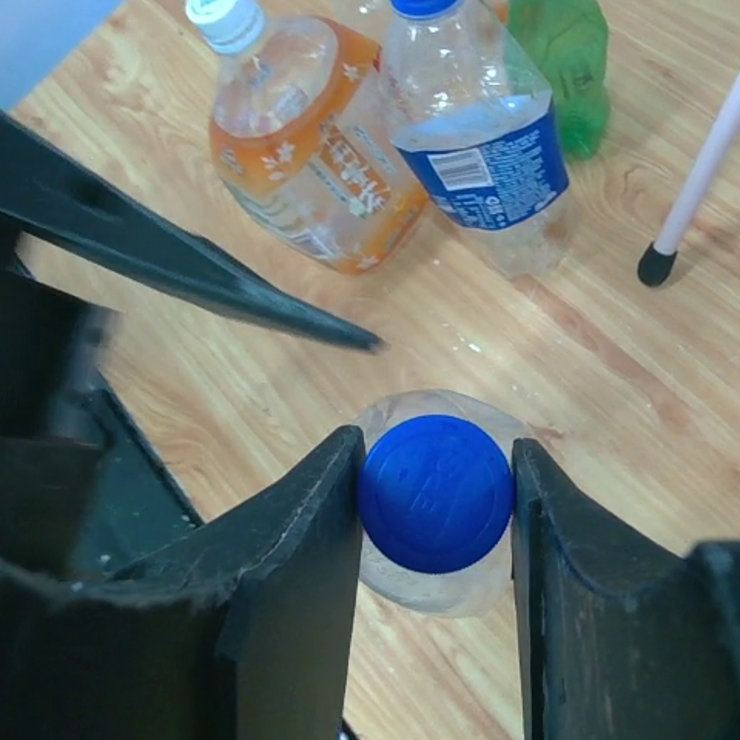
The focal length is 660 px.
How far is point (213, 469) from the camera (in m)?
0.455
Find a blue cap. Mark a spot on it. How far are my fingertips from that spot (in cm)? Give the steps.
Where the fingertips would meet: pixel (438, 446), depth ~ 14.9 cm
Blue cap: pixel (437, 492), depth ~ 11.9 cm
Forward = object depth - fingertip depth = 11.9 - 14.9 = -3.0 cm
Right of the fingertips ~ 0.1 cm
Down from the fingertips ~ 0.5 cm
Distance = sqrt(forward**2 + right**2 + down**2) = sqrt((-3.0)**2 + 0.1**2 + 0.5**2) = 3.0 cm
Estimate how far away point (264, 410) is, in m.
0.458
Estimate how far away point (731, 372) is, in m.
0.386
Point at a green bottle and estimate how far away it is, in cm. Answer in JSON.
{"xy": [565, 60], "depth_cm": 36.4}
